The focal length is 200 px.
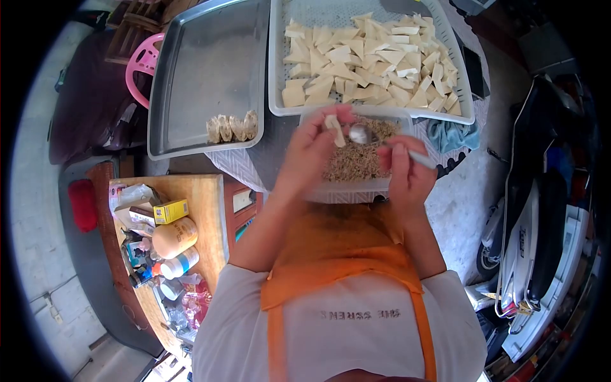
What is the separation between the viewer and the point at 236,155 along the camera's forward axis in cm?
40.3

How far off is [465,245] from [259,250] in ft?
4.726

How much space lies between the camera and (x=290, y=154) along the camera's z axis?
0.240 meters

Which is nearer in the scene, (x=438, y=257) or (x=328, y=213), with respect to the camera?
(x=438, y=257)

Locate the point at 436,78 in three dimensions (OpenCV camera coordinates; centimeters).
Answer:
(27.1, -26.0, 28.7)

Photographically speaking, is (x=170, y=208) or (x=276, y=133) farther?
(x=170, y=208)

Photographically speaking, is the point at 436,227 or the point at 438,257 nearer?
the point at 438,257

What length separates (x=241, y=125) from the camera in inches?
14.15

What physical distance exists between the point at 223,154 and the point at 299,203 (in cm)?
25.0

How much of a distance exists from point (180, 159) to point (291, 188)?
1264 millimetres

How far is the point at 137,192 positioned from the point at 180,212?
175 mm

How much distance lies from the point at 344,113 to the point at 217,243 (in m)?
0.575

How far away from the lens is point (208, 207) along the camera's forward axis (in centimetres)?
58.0

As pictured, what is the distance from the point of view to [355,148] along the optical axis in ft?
1.181

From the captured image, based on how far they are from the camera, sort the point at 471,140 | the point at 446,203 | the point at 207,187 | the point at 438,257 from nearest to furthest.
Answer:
the point at 438,257 → the point at 471,140 → the point at 207,187 → the point at 446,203

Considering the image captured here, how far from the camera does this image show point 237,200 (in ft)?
2.571

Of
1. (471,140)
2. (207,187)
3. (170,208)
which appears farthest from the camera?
(207,187)

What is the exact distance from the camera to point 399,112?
1.021ft

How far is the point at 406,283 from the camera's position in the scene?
21.2 cm

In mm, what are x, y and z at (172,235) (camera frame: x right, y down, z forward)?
(-400, 100, 462)

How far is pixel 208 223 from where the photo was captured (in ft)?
1.944

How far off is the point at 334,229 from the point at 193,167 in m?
1.204

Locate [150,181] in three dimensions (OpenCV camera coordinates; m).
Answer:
(-0.622, -0.076, 0.579)
